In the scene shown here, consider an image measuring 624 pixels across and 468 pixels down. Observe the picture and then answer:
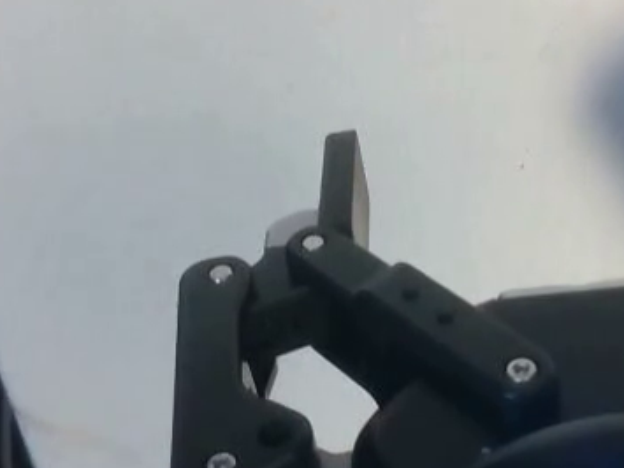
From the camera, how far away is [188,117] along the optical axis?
51.4cm

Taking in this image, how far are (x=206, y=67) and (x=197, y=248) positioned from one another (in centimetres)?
10.7

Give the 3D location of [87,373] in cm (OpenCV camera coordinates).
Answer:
(-12.9, 8.1, 62.8)

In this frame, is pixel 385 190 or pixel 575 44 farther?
pixel 385 190

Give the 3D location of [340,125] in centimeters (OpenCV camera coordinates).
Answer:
(1.3, -5.1, 50.8)

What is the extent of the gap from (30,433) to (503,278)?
0.309 metres

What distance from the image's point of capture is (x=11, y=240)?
572 mm

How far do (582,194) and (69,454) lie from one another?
0.360 meters

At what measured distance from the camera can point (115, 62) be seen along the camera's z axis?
500mm

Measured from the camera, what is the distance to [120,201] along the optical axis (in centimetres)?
54.9

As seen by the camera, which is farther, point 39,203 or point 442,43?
point 39,203

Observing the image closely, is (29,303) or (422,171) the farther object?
(29,303)

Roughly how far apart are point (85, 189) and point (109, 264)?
0.161 ft

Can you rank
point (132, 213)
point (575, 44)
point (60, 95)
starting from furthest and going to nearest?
point (132, 213) → point (60, 95) → point (575, 44)

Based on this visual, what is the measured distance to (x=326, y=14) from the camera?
0.474 meters

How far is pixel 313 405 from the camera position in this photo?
62.9 centimetres

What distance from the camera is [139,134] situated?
1.715 ft

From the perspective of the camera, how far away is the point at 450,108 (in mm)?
496

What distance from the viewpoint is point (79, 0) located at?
0.483m

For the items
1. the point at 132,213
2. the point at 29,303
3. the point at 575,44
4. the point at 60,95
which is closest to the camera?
the point at 575,44

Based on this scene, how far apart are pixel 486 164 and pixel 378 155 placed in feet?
0.171

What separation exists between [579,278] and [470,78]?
13.3 centimetres

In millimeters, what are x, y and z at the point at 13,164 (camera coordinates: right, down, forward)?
(-145, -33, 541)
